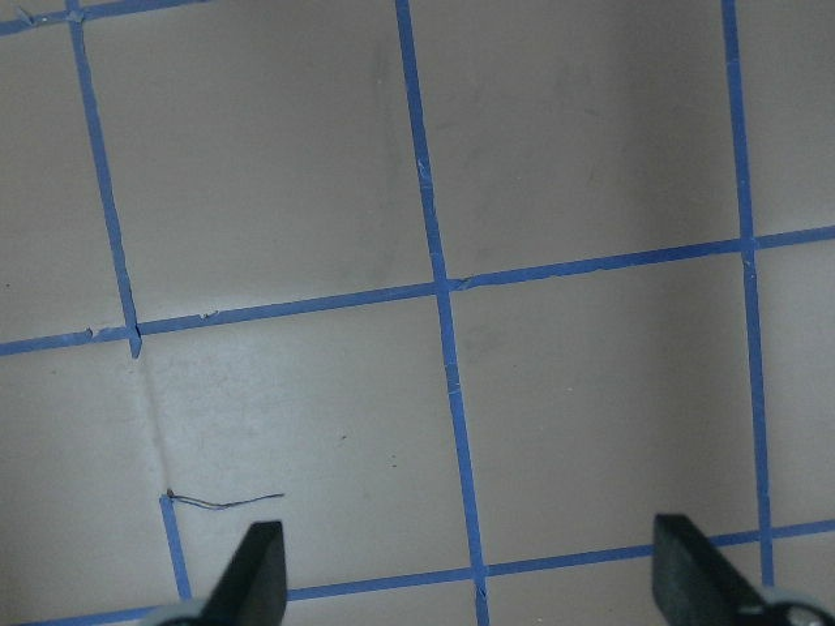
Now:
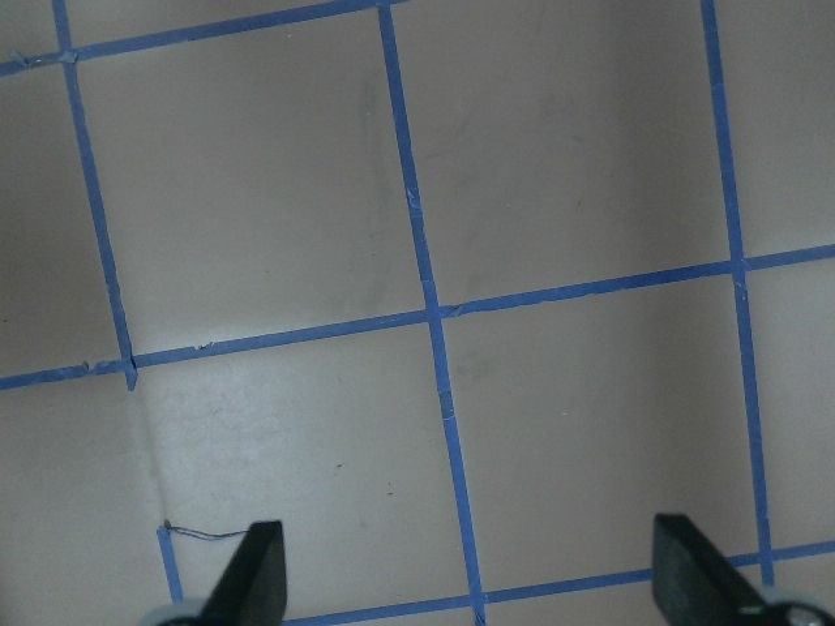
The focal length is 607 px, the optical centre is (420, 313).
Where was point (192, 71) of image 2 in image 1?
[201, 34]
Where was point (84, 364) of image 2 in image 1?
[87, 330]
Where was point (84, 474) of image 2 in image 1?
[86, 441]
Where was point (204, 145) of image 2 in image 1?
[212, 110]
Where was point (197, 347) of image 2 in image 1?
[202, 316]
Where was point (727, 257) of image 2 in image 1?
[737, 235]
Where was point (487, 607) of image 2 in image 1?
[488, 579]
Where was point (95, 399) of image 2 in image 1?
[99, 366]
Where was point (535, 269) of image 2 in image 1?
[545, 243]
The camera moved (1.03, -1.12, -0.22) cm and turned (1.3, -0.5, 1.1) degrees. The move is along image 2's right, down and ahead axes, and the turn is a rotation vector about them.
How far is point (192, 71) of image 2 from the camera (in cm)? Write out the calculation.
Same point in image 1: (201, 34)
Lens distortion: small
With the camera's turn undone = (201, 34) rotated by (-1.3, 0.5, -1.1) degrees = (204, 55)
Disparity in y = 55 - 71 = -16 px
Pixels from centre = 55 - 313 = -258 px
Depth = (focal length * move down - pixels from centre * move ahead) / disparity = (607 * (-1.12) - (-258) * (-0.22)) / (-16) = (-679.84 - 56.76) / (-16) = -736.6 / (-16) = 46.0 cm
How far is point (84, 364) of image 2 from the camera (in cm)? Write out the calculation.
Same point in image 1: (87, 330)
Lens distortion: small
With the camera's turn undone = (87, 330) rotated by (-1.3, 0.5, -1.1) degrees = (94, 350)
Disparity in y = 350 - 364 = -14 px
Pixels from centre = 350 - 313 = 37 px
Depth = (focal length * move down - pixels from centre * move ahead) / disparity = (607 * (-1.12) - 37 * (-0.22)) / (-14) = (-679.84 - (-8.14)) / (-14) = -671.7 / (-14) = 48.0 cm
